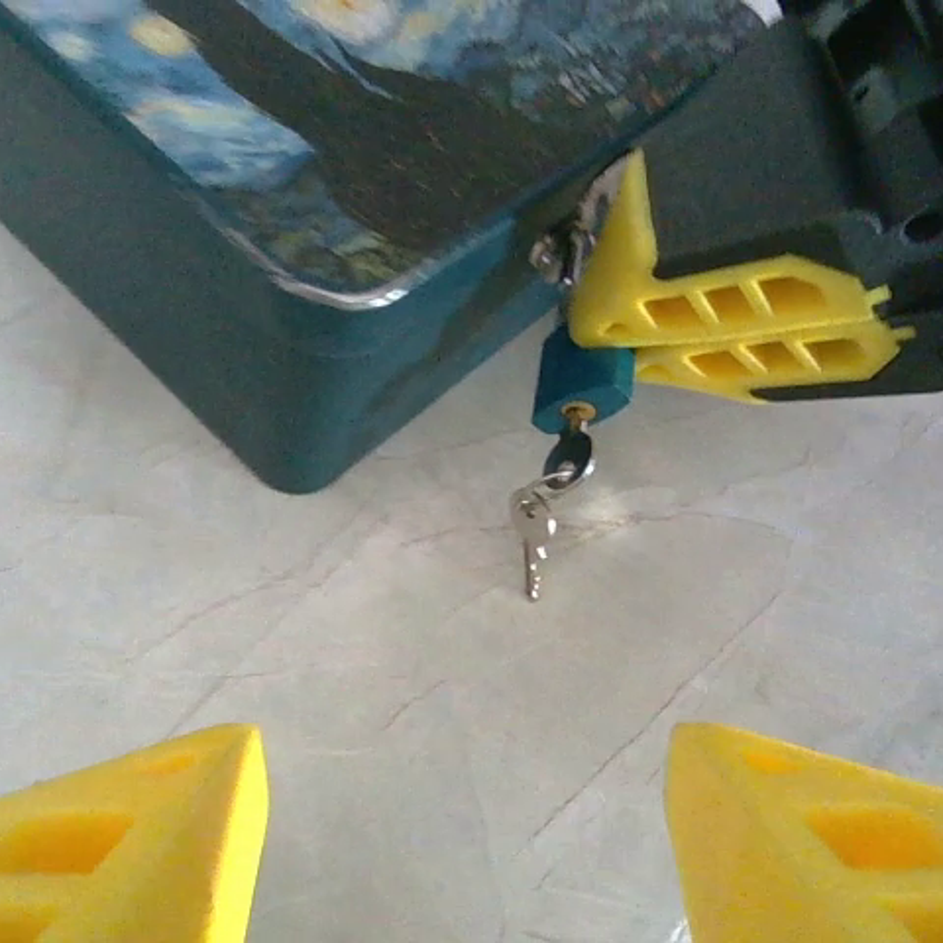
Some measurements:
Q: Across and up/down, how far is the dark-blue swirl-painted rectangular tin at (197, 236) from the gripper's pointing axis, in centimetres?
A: To center the dark-blue swirl-painted rectangular tin at (197, 236) on the tool axis, the gripper moves 4.4 centimeters to the left and 5.2 centimeters up.
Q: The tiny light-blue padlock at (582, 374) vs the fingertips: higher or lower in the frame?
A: In the frame, the tiny light-blue padlock at (582, 374) appears higher than the fingertips.
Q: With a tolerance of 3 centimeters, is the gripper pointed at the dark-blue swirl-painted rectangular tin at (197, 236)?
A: nope
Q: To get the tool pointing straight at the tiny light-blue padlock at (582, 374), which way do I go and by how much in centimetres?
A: The move is 2.6 centimeters to the right and 1.9 centimeters up.
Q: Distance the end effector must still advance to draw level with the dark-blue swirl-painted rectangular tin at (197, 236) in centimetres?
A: 6.4 centimeters more.
